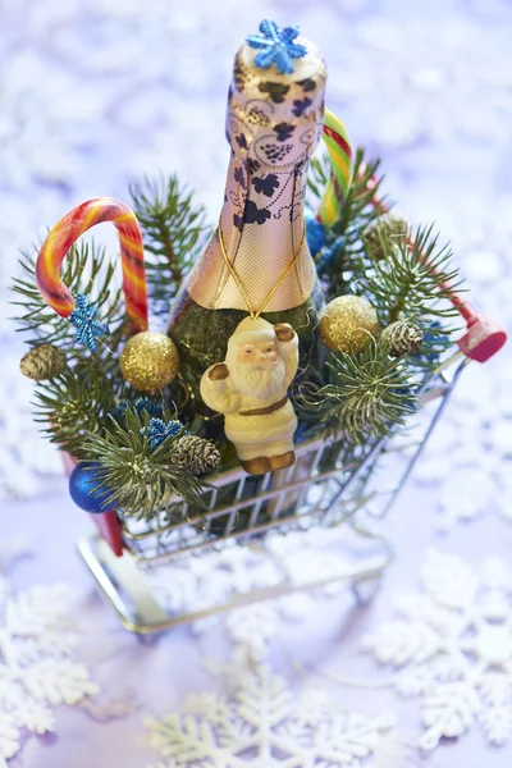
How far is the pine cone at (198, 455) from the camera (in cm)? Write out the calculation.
Opposite edges: (170, 455), (220, 455)
True size ≈ 3.0 cm
Size in the image = 220 - 170 = 50 px
Focal length ≈ 930 px
Distance = focal length * true size / size in the image = 930 * 3.0 / 50 = 55.8 cm
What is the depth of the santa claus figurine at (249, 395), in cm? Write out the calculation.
Opposite edges: (256, 318), (251, 474)
True size ≈ 9.3 cm
Size in the image = sqrt((256 - 251)^2 + (474 - 318)^2) = 156 px
Distance = focal length * true size / size in the image = 930 * 9.3 / 156 = 55.4 cm
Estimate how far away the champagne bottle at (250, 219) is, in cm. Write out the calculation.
Opposite edges: (295, 27), (198, 414)
True size ≈ 23.6 cm
Size in the image = sqrt((295 - 198)^2 + (414 - 27)^2) = 399 px
Distance = focal length * true size / size in the image = 930 * 23.6 / 399 = 55.0 cm
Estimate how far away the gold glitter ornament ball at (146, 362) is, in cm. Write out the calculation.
Opposite edges: (149, 331), (149, 393)
True size ≈ 3.9 cm
Size in the image = 393 - 331 = 62 px
Distance = focal length * true size / size in the image = 930 * 3.9 / 62 = 58.5 cm
